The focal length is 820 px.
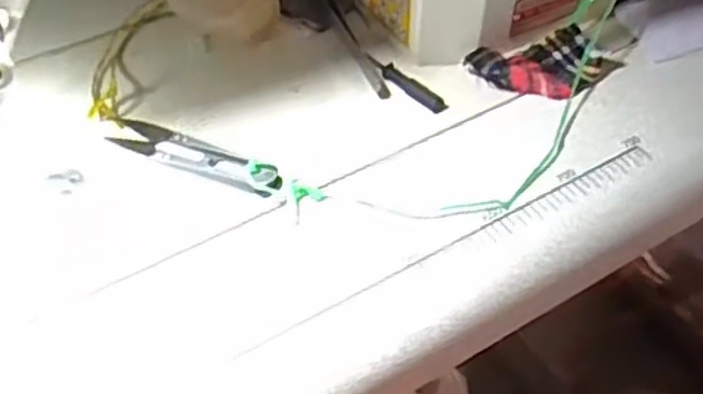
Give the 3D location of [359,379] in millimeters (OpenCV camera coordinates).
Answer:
(4, 81, 365)

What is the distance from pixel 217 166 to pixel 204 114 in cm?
4.6

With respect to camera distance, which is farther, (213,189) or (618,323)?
(618,323)

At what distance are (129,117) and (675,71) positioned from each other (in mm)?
317

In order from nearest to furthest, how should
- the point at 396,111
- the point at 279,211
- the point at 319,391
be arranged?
1. the point at 319,391
2. the point at 279,211
3. the point at 396,111

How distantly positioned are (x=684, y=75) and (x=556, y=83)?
84mm

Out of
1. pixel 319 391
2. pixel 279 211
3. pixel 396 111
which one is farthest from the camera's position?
pixel 396 111

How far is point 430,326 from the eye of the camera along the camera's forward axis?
0.379 m

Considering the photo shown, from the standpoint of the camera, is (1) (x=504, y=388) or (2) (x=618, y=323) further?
(2) (x=618, y=323)

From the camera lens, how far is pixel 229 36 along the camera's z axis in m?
0.498

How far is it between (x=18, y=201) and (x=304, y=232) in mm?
141

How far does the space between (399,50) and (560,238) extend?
160mm

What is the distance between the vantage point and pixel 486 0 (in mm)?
458

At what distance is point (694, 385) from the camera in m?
0.978

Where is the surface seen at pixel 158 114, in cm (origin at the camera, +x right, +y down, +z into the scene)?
(-10.5, -4.5, 46.0)

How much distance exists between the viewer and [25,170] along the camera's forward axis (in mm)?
427

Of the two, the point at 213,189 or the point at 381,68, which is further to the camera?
the point at 381,68

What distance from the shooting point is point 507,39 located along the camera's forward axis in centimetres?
48.1

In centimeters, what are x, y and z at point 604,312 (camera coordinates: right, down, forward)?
(33.5, 15.3, 106.9)

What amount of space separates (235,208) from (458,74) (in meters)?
0.156

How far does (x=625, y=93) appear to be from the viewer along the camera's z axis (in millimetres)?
471

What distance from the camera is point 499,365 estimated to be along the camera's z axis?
94.9 centimetres

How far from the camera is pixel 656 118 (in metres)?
0.460
